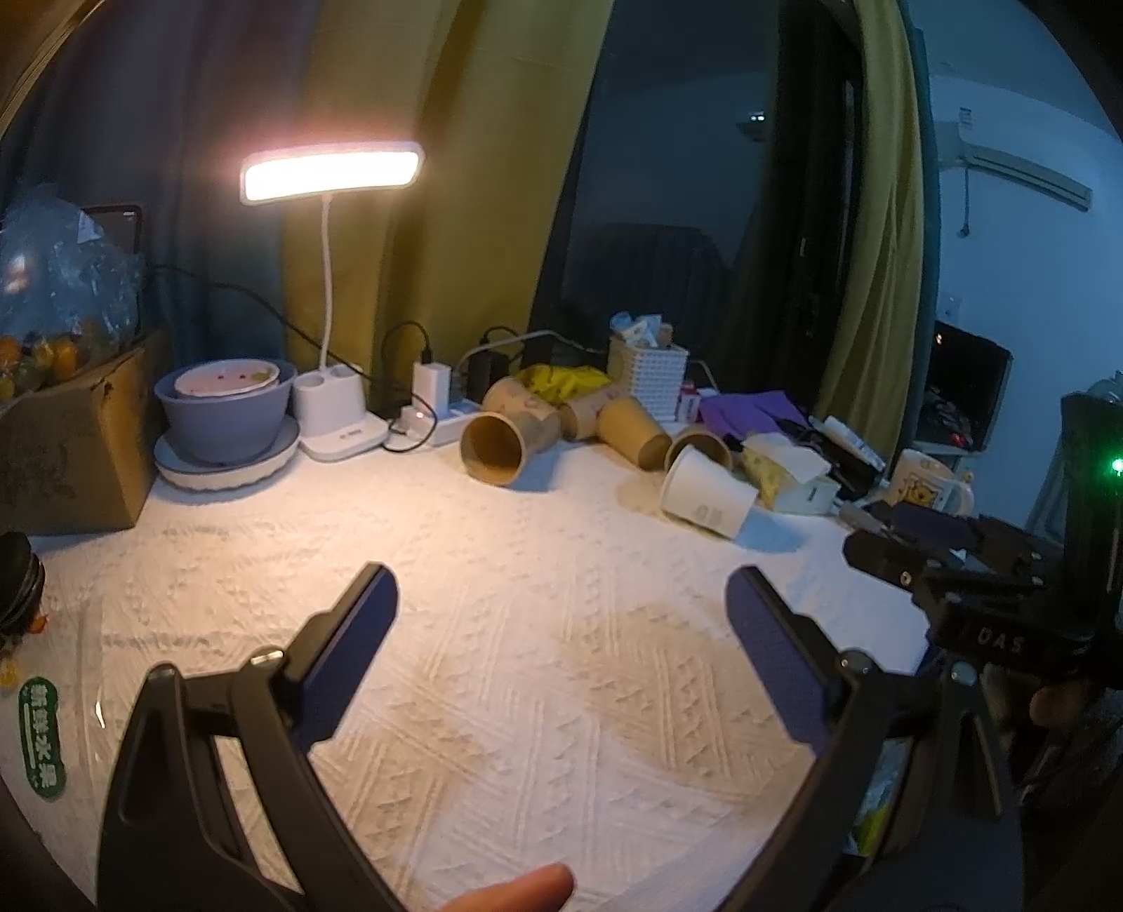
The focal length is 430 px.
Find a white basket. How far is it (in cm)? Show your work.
Pixel: (653, 374)
Edge pixels: (607, 373), (681, 385)
Apparent size = √((681 − 607)² + (385 − 373)²) = 75 px
Real size ≈ 11.8 cm
Depth = focal length × real size ÷ apparent size = 430 × 11.8 ÷ 75 = 67.7 cm
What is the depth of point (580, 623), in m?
0.280
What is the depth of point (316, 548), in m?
0.294
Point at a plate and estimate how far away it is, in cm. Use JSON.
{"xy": [243, 374], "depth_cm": 38.0}
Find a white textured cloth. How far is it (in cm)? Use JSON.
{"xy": [559, 698], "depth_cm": 22.0}
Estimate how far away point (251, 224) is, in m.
0.330
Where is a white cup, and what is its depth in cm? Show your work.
Pixel: (703, 495)
Edge pixels: (692, 522), (722, 466)
Apparent size = √((722 − 692)² + (522 − 466)²) = 64 px
Real size ≈ 6.1 cm
Depth = focal length × real size ÷ apparent size = 430 × 6.1 ÷ 64 = 41.0 cm
